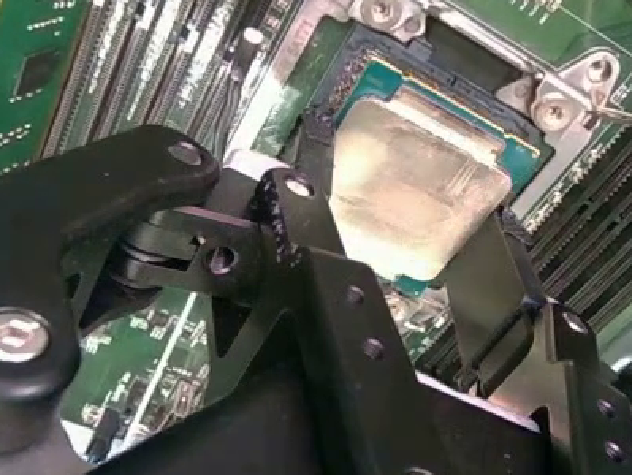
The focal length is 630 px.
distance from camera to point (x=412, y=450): 0.066 meters
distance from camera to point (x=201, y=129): 0.155 meters
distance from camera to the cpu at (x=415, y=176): 0.143 meters
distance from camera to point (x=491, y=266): 0.139 meters
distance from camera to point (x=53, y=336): 0.065 meters
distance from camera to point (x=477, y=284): 0.141 meters
